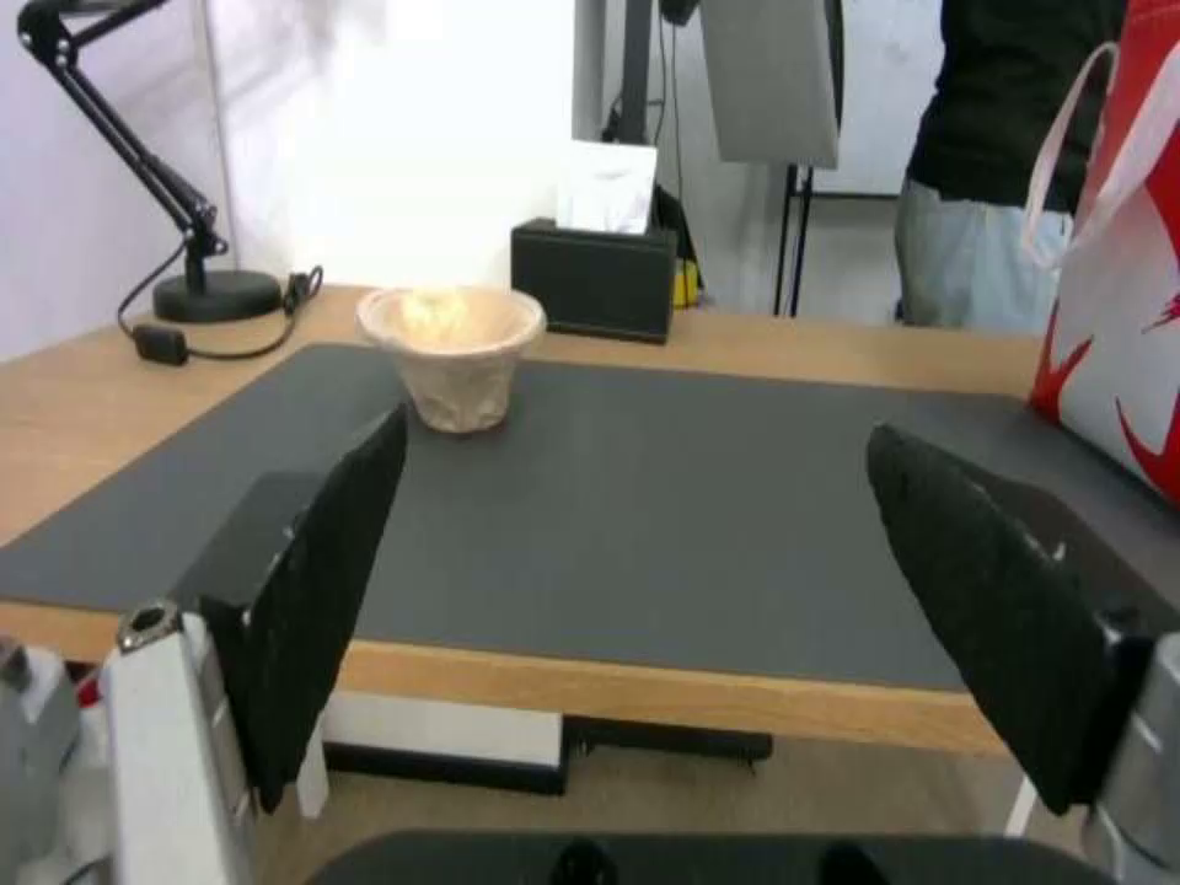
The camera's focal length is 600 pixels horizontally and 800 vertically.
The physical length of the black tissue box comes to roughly 19.7 centimeters.
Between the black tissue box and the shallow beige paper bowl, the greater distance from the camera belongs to the black tissue box.
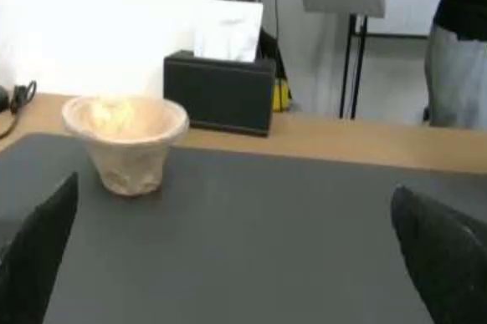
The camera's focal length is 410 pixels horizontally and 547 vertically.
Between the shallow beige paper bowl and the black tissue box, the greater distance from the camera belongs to the black tissue box.
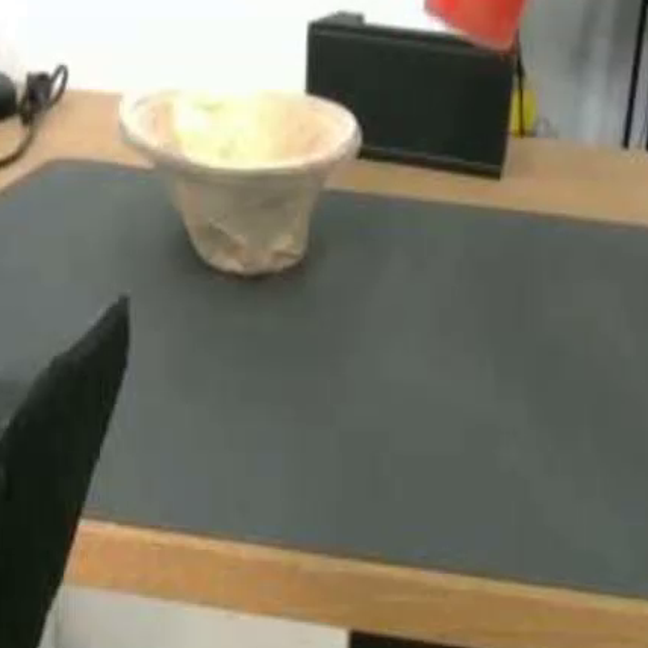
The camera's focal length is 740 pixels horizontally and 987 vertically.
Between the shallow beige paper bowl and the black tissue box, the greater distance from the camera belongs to the black tissue box.
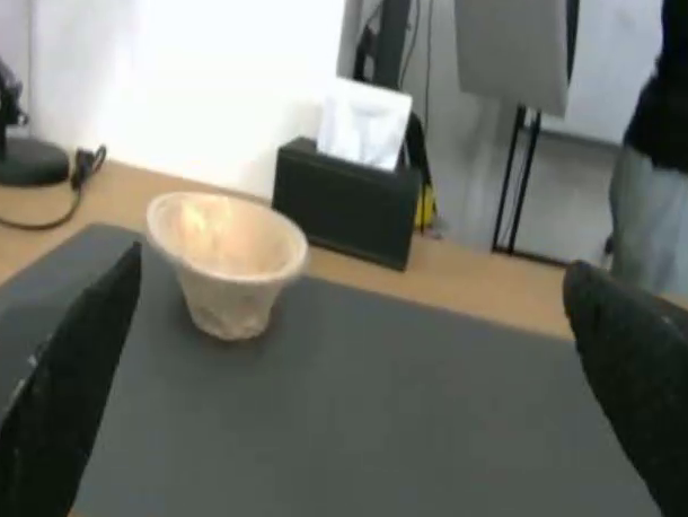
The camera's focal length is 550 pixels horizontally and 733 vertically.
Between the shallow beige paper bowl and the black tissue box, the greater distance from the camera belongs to the black tissue box.
